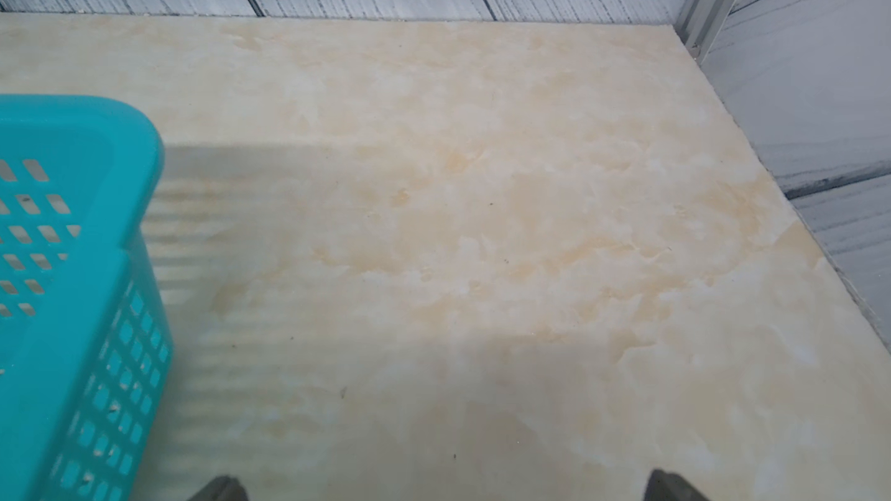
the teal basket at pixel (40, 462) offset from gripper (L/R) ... Left 8.1 cm
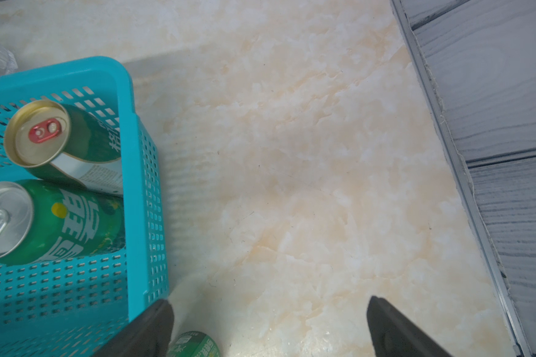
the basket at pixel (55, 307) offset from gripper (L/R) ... Left 26.0 cm
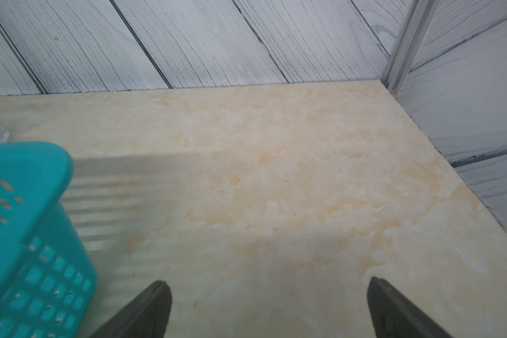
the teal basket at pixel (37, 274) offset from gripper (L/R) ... Left 12.0 cm
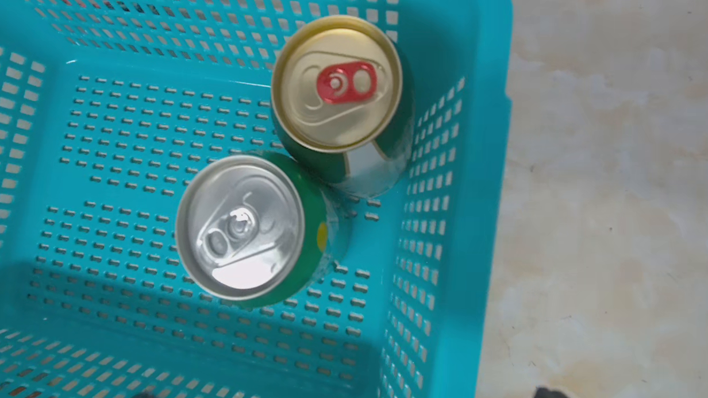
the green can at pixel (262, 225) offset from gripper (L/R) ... Left 3.6 cm
